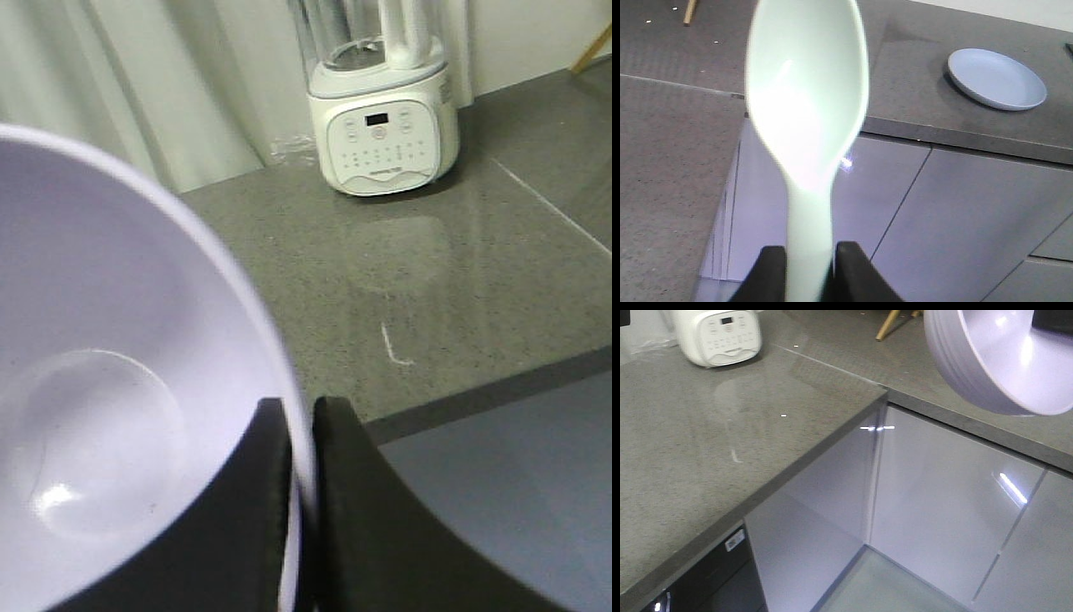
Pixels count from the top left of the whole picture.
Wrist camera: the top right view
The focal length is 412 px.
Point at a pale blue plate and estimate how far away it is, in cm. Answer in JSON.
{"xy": [997, 77], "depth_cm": 98.3}
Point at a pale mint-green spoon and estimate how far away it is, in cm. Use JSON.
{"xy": [808, 95], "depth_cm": 15.3}
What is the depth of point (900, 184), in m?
0.94
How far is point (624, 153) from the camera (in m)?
0.63
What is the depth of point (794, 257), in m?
0.12
